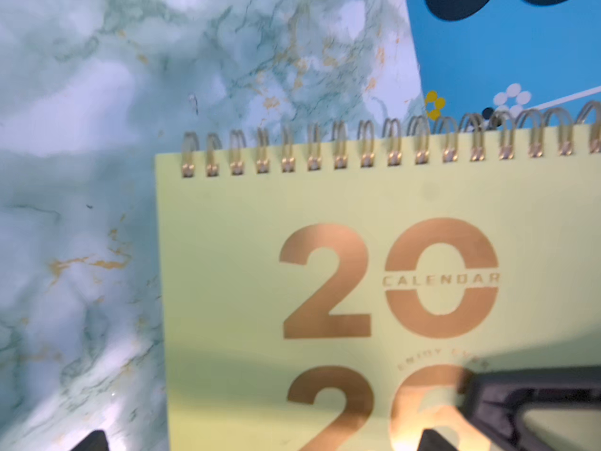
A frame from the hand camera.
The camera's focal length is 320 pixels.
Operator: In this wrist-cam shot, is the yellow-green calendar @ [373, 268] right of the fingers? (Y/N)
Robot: Y
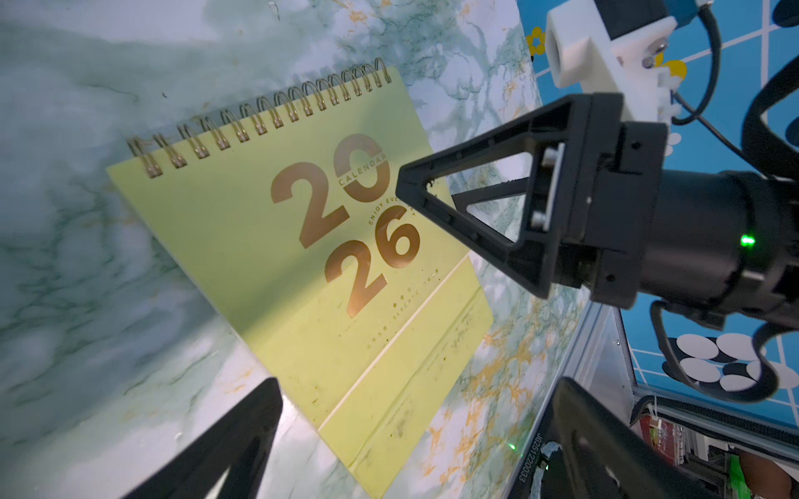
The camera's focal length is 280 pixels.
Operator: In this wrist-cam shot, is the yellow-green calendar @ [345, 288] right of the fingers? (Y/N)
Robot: N
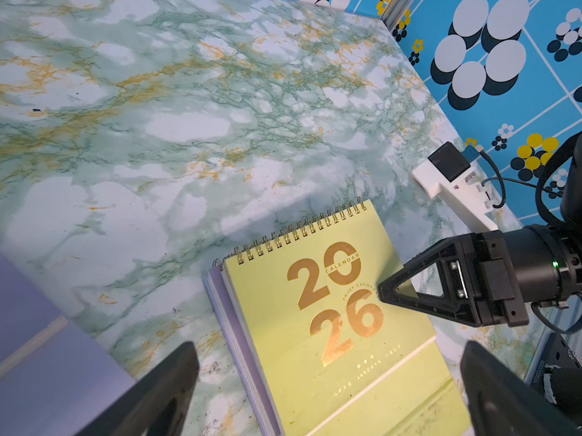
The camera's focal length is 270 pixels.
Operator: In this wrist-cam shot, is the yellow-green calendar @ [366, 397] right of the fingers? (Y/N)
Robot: Y
